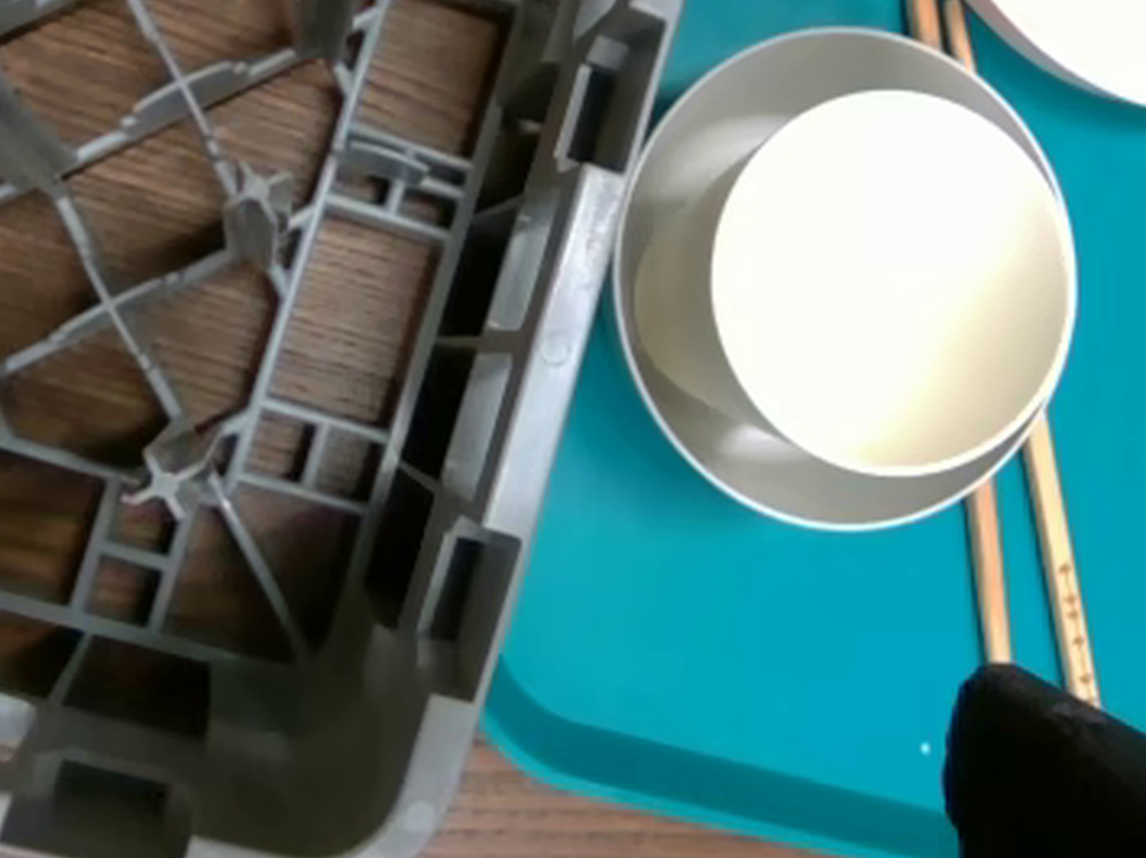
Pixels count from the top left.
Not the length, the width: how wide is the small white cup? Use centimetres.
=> 8.0 cm
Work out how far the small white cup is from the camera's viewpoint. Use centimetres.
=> 20.9 cm
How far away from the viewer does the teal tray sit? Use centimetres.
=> 29.2 cm
